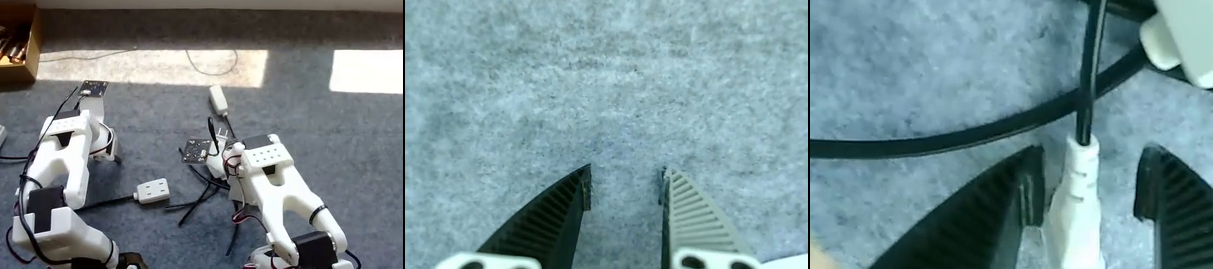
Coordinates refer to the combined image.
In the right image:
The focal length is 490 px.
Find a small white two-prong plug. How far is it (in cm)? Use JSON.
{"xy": [1077, 220], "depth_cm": 11.7}
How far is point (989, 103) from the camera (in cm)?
12.9
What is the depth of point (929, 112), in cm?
13.2
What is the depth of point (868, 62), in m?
0.126
